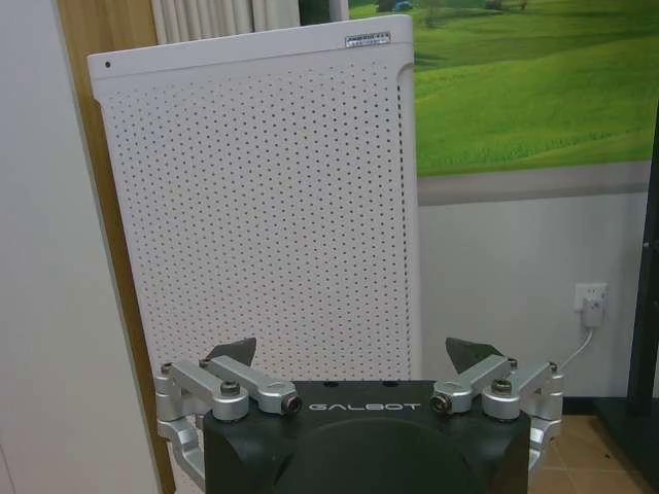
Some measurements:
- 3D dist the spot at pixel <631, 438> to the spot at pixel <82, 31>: 61.3 inches.
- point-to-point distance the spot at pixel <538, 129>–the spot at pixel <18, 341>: 53.9 inches.
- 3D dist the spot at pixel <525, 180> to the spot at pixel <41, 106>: 45.0 inches.
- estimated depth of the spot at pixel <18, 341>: 34.8 inches.
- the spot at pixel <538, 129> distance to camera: 42.7 inches.
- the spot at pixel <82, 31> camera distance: 30.0 inches.
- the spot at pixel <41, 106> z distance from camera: 29.4 inches.
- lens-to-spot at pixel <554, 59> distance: 41.0 inches.
